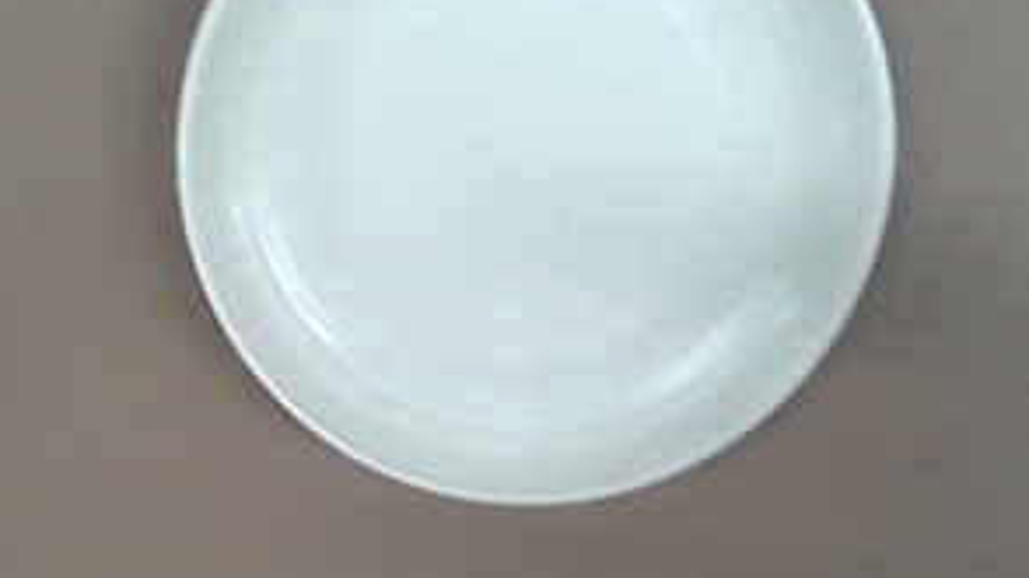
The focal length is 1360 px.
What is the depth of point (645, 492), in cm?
44.2
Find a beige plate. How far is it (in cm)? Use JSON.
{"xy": [537, 436], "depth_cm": 42.2}
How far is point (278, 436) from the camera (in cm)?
43.8
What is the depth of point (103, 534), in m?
0.46
